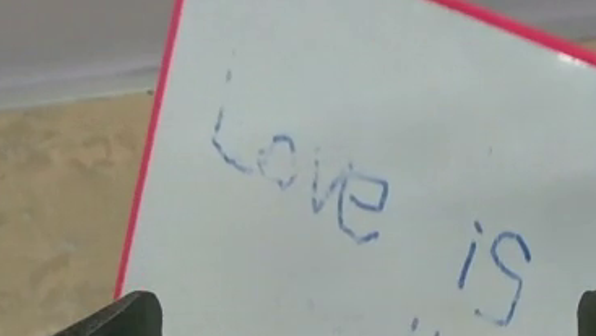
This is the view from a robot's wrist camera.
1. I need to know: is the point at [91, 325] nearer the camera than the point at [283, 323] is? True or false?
True
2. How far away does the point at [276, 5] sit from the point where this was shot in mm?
384 mm
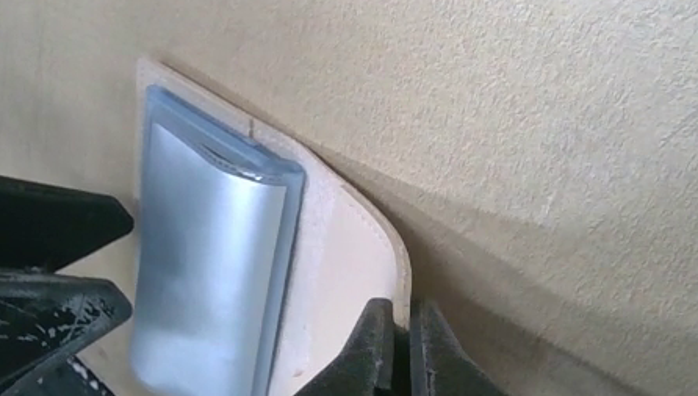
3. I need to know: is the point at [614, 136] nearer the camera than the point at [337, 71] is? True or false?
True
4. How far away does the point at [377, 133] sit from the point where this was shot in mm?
172 mm
